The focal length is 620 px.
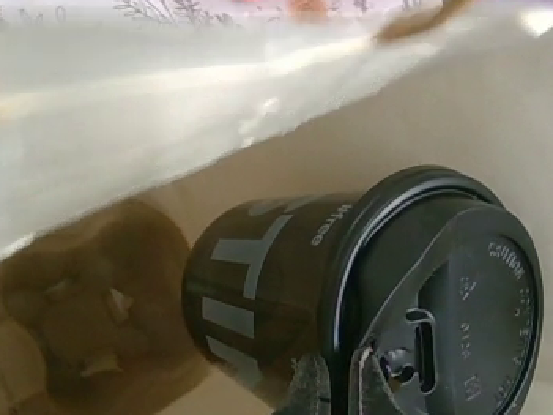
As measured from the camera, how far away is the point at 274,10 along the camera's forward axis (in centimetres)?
45.0

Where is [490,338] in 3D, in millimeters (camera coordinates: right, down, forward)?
(61, 37, 169)

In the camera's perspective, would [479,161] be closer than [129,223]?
Yes

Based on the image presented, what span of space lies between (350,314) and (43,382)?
0.643ft

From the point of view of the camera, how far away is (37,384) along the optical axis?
28.1 cm

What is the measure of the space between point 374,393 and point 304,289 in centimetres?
5.1

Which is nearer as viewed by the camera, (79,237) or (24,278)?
(24,278)

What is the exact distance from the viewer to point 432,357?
0.16 metres

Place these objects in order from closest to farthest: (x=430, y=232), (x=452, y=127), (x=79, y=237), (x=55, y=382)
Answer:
(x=430, y=232) < (x=452, y=127) < (x=55, y=382) < (x=79, y=237)

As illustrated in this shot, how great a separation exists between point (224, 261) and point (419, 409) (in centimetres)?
7.4

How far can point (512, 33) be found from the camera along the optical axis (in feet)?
0.48

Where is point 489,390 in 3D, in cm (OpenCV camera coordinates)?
(6.1, 5.2, 16.9)

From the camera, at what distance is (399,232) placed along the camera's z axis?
0.15 m

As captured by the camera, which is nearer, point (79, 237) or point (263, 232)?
point (263, 232)

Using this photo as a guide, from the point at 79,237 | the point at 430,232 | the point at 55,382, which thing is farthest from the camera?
the point at 79,237

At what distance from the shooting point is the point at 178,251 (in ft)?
1.08

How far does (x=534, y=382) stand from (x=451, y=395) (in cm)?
4.0

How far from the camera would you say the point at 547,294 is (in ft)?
0.58

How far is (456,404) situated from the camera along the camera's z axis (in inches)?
6.37

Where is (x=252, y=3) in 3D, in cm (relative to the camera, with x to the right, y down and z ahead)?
(-1.5, -13.5, 43.6)

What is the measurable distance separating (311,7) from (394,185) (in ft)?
1.15

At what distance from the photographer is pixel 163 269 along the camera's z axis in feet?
1.09
